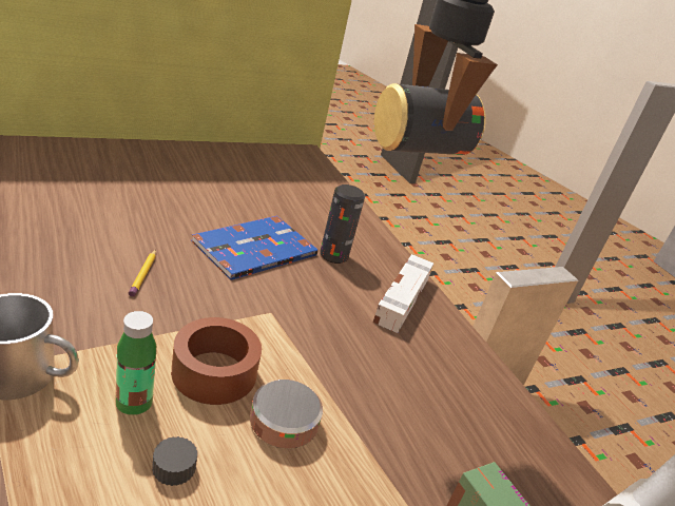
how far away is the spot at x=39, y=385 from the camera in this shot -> The scene depth at the spot at x=39, y=385 is 701 mm.
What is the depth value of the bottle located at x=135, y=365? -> By my estimate, the bottle located at x=135, y=365 is 664 mm from the camera.
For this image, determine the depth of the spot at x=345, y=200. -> From where the picture was taken, the spot at x=345, y=200 is about 1002 mm away.
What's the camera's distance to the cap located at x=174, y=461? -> The cap located at x=174, y=461 lies at roughly 639 mm from the camera.
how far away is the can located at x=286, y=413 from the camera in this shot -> The can located at x=286, y=413 has a depth from the camera of 711 mm.
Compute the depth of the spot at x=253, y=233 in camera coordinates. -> Looking through the camera, the spot at x=253, y=233 is about 1073 mm away.
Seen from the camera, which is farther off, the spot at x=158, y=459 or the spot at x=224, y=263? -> Between the spot at x=158, y=459 and the spot at x=224, y=263, the more distant from the lens is the spot at x=224, y=263.
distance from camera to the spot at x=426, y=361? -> The spot at x=426, y=361 is at a depth of 902 mm.
